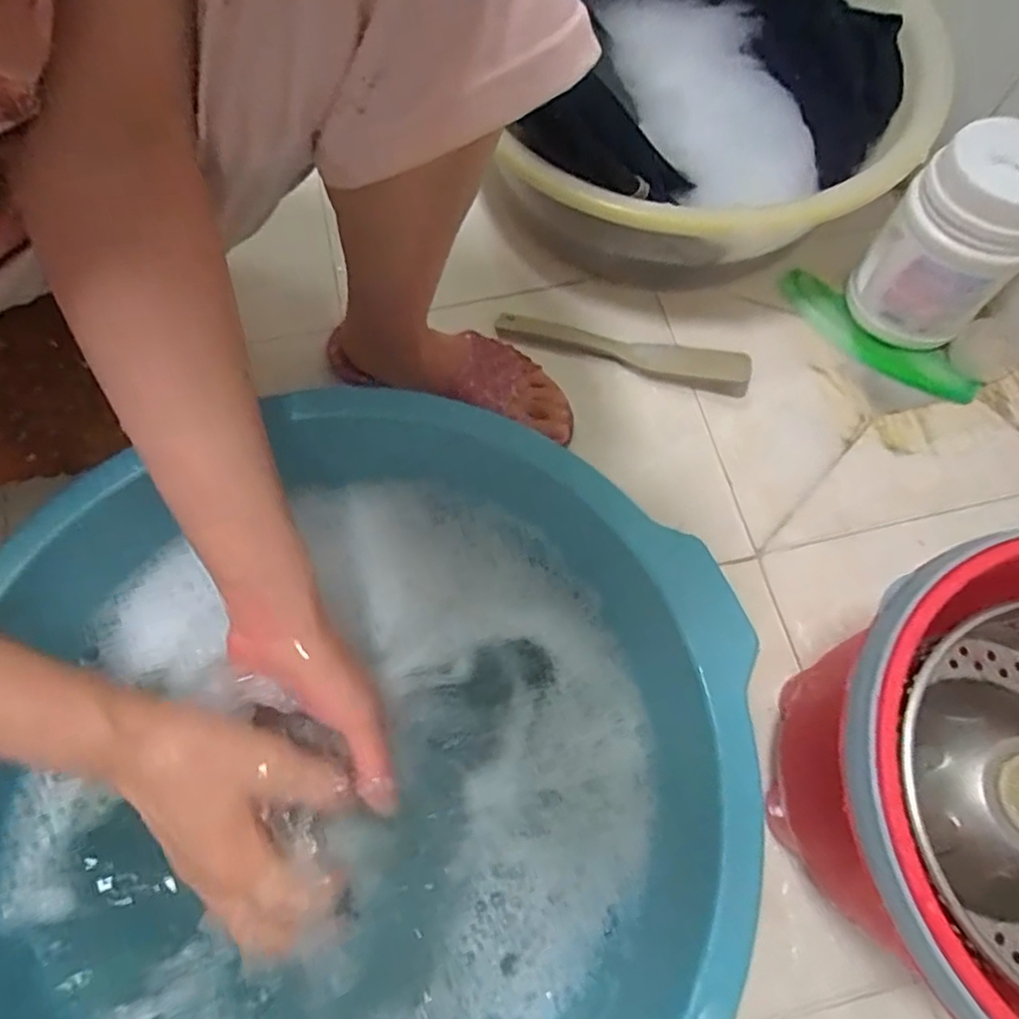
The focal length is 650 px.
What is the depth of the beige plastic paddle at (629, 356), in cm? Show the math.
Edge pixels: (497, 333), (751, 377)
Real size ≈ 24.1 cm
Apparent size = √((751 - 497)² + (377 - 333)²) = 258 px
Distance = focal length · real size / apparent size = 650 · 24.1 / 258 = 60.7 cm
